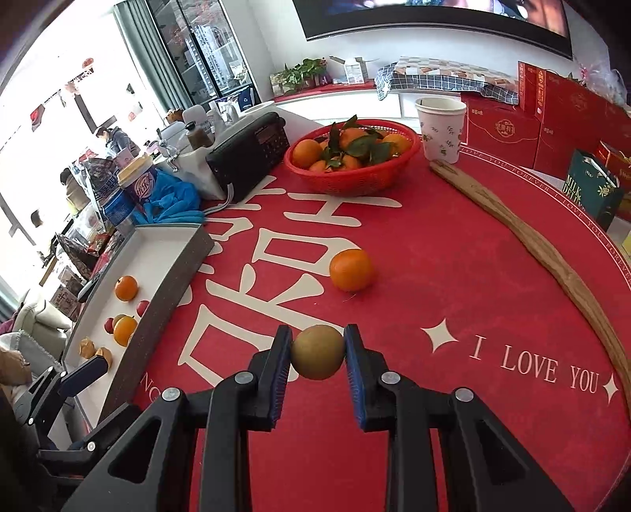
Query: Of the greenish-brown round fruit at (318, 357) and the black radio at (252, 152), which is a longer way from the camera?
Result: The black radio
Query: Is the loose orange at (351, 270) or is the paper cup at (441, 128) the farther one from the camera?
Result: The paper cup
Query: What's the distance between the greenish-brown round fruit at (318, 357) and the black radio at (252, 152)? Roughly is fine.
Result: 33 cm
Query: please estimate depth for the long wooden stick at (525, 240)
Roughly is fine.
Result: 17 cm
